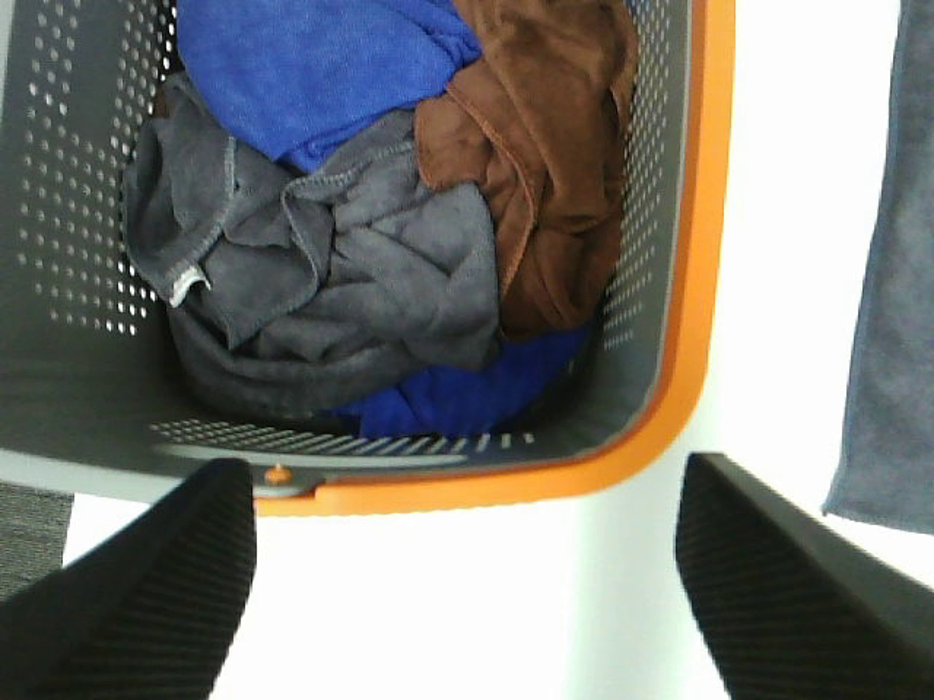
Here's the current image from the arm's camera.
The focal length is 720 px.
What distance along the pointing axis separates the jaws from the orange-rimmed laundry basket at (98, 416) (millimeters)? 162 mm.
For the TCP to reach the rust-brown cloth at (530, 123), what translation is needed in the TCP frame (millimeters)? Right 34 mm, up 38 mm, forward 245 mm.
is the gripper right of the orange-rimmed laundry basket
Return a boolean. True
